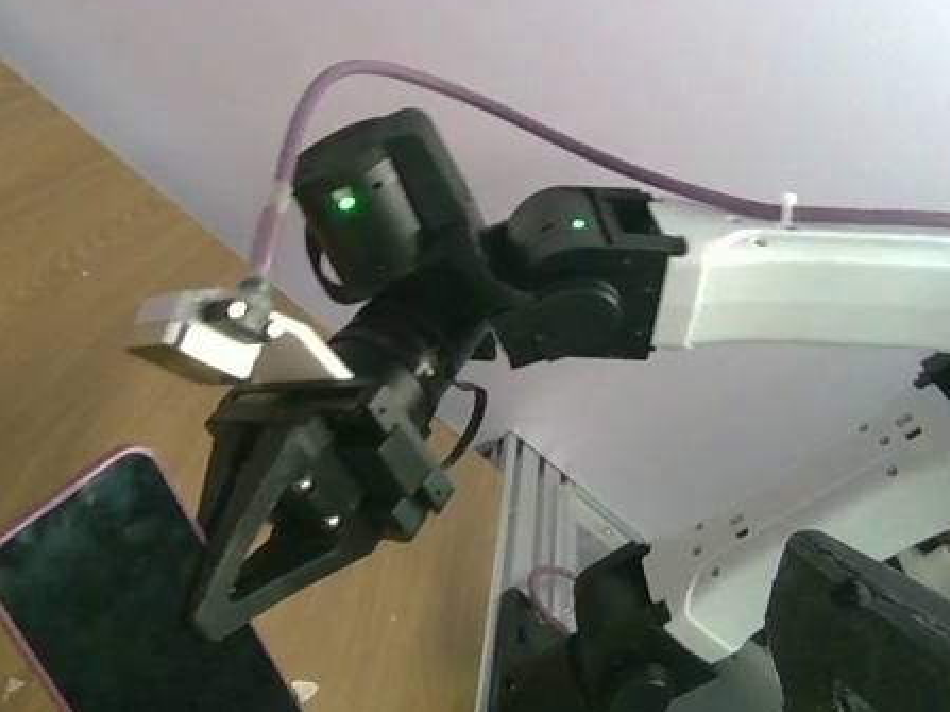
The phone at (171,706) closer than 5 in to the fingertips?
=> no
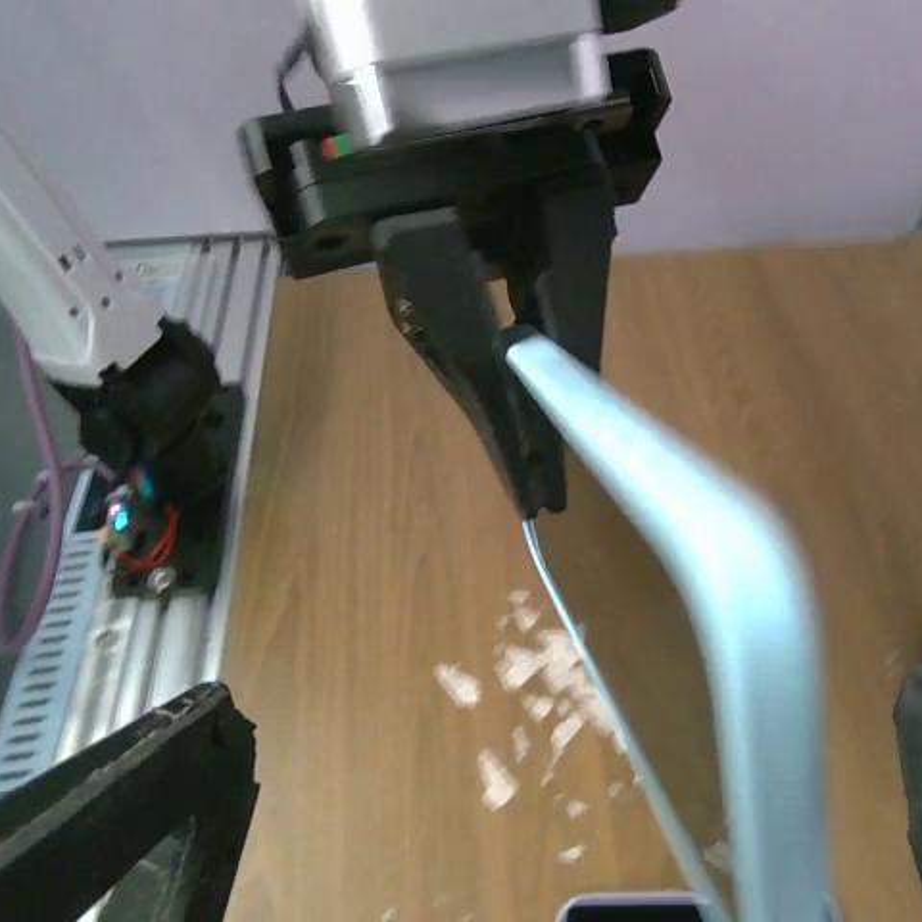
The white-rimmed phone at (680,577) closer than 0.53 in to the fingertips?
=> no
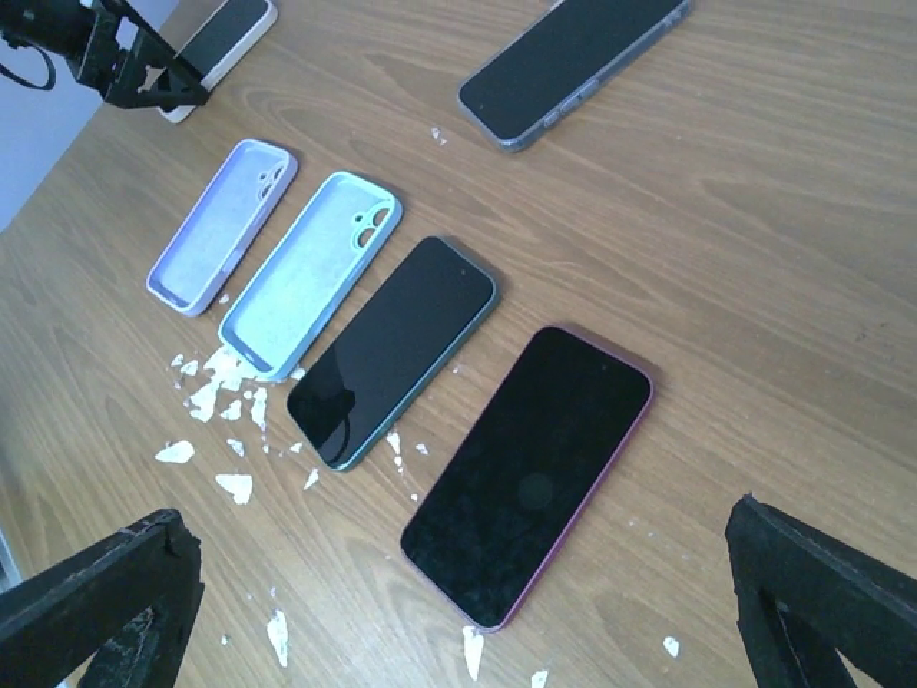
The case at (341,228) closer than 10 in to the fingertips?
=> no
